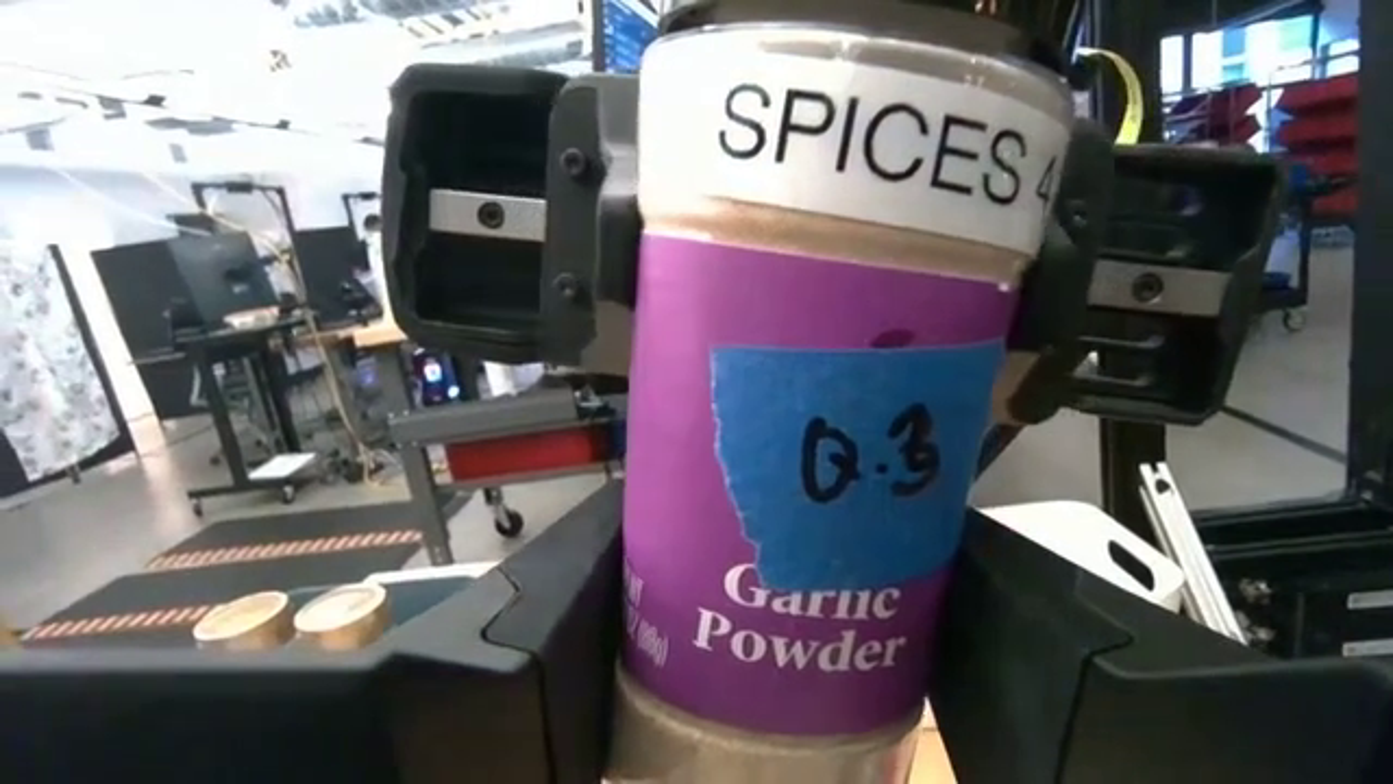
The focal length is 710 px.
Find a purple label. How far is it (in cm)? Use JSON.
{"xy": [815, 360], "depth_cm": 6.6}
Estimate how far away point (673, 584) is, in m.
0.07
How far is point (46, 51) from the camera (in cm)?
399.1
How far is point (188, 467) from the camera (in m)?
4.31
